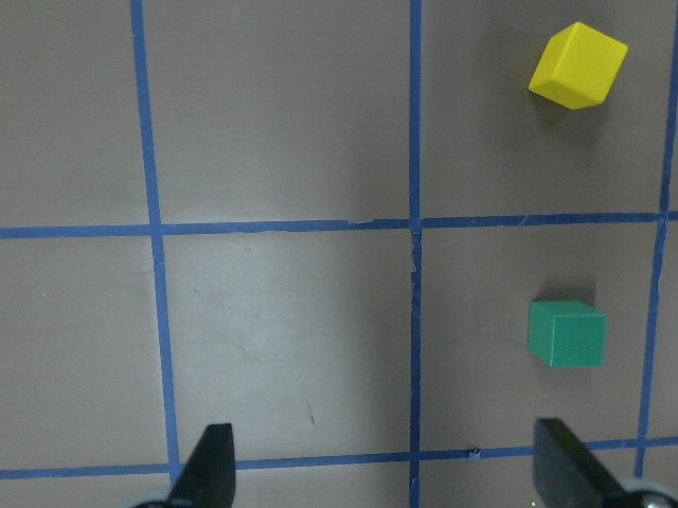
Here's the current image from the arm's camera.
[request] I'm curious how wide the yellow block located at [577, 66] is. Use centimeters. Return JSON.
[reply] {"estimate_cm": 6.5}
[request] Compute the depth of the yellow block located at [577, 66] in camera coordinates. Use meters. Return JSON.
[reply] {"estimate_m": 0.400}
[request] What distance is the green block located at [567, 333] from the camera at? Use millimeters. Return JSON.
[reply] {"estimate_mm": 438}
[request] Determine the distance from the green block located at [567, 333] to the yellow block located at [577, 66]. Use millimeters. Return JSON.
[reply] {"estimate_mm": 229}
